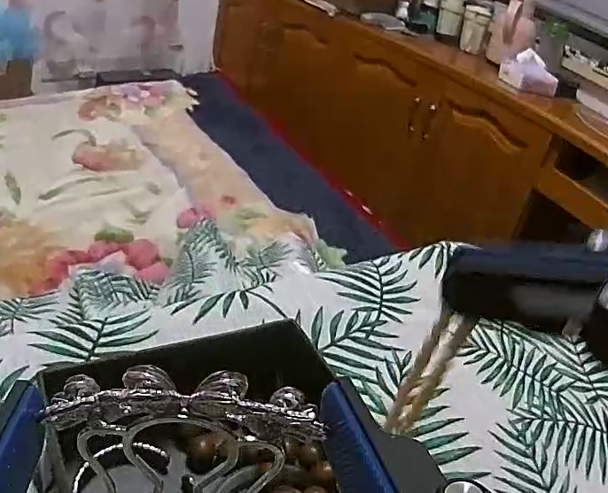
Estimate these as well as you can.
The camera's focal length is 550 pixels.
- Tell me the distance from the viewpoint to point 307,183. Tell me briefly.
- Somewhere near 3.7 feet.
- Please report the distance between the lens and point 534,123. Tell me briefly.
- Somewhere near 4.1 feet.
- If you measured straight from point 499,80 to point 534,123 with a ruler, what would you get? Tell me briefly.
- They're about 0.7 feet apart.
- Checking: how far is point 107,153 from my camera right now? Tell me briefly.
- 3.5 feet from the camera.
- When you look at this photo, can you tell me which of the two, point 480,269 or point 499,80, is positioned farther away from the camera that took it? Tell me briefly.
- point 499,80
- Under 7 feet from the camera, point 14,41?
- yes
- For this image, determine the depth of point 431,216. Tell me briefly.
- I'd estimate 5.1 feet.
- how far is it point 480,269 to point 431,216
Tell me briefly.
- ~4.8 feet
